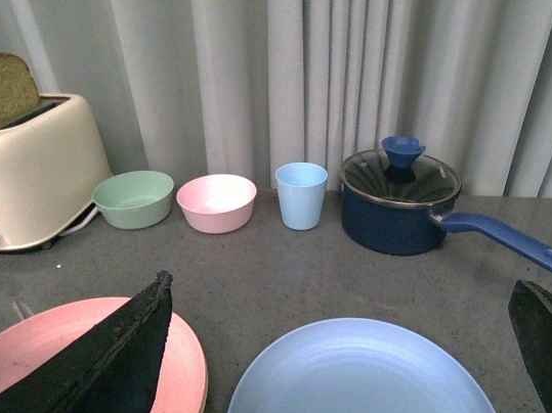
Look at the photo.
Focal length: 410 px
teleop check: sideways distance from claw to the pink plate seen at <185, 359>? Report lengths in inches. left: 4.6 inches
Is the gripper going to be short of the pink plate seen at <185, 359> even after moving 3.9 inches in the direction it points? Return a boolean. true
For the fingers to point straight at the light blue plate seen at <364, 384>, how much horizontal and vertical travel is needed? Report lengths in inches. right: 1.9 inches and down: 10.7 inches
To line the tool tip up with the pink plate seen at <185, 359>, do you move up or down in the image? down
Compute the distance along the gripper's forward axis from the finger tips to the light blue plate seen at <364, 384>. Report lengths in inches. 6.6 inches
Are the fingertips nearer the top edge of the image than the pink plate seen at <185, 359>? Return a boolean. true
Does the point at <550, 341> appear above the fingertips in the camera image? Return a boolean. false
